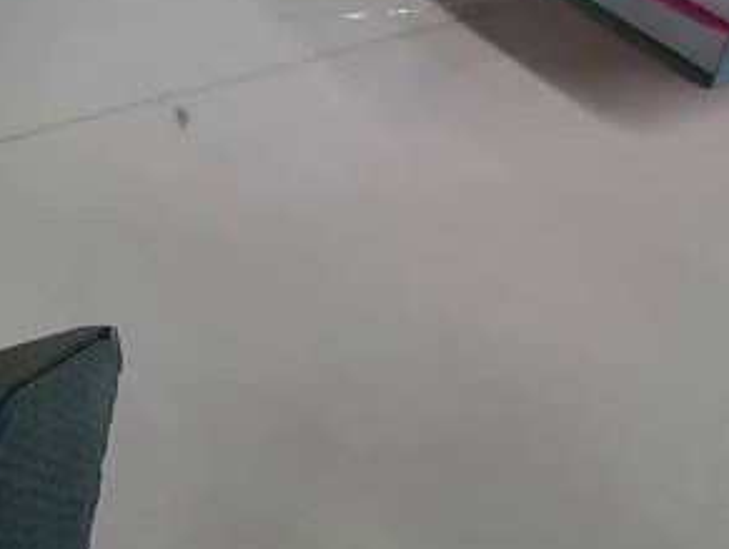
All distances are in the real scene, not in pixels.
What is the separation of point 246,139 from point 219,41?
2.42 inches

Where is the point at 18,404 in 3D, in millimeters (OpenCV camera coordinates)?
(-27, 10, 76)

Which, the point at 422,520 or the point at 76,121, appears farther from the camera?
the point at 76,121

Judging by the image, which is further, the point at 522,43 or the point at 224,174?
the point at 522,43

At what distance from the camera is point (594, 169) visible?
293 millimetres

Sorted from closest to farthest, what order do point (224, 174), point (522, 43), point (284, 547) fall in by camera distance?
point (284, 547) → point (224, 174) → point (522, 43)

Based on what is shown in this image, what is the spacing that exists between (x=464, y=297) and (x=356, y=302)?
0.027 m

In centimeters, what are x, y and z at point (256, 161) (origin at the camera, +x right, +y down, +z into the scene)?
(-3.0, -3.1, 27.6)

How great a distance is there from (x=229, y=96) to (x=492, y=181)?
85 mm

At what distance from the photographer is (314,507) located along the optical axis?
0.607 ft

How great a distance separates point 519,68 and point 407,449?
0.595ft

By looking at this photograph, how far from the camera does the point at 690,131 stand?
31.7 centimetres

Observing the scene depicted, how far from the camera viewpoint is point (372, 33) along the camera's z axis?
347 mm

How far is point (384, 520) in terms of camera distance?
184 mm

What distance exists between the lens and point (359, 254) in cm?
24.8

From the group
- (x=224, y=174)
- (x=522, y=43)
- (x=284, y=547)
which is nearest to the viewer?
(x=284, y=547)

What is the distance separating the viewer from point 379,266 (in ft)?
0.804

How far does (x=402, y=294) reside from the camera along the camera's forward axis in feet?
0.777

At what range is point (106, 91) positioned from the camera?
29.7 centimetres

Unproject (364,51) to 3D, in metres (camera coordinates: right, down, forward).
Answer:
(0.000, -0.076, 0.336)

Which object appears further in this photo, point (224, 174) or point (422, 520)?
point (224, 174)

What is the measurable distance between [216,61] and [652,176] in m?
0.141

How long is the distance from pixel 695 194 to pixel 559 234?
0.170 ft
